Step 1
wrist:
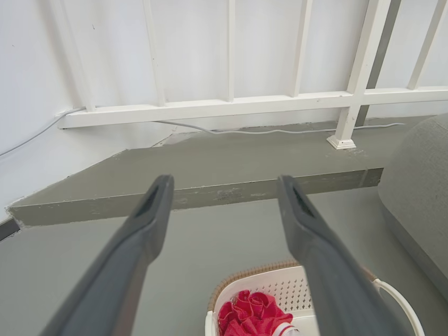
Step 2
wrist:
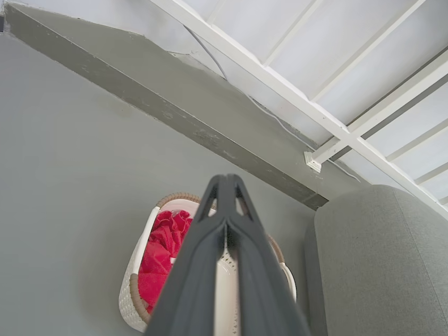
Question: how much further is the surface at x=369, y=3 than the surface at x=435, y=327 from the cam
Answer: The surface at x=369, y=3 sits 41.2 centimeters further back.

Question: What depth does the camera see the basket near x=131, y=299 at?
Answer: I'd estimate 32.8 centimeters.

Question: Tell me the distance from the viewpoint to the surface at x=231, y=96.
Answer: 93.3 centimeters, roughly.

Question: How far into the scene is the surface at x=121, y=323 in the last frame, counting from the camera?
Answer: Depth: 42.1 centimeters.

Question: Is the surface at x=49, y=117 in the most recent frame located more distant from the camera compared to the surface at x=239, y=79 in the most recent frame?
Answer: nope

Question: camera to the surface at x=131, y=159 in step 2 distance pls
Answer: Its depth is about 61.7 centimeters.

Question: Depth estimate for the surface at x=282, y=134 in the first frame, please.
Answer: Somewhere near 95.7 centimeters.

